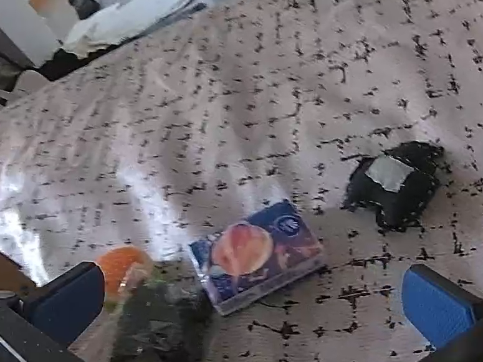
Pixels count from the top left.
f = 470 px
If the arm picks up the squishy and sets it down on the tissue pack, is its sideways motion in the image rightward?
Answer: yes
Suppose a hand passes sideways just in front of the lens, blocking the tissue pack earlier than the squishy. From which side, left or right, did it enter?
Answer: right
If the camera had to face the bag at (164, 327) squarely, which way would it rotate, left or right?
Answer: left
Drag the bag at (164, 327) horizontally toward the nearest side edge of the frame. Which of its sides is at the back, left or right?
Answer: right
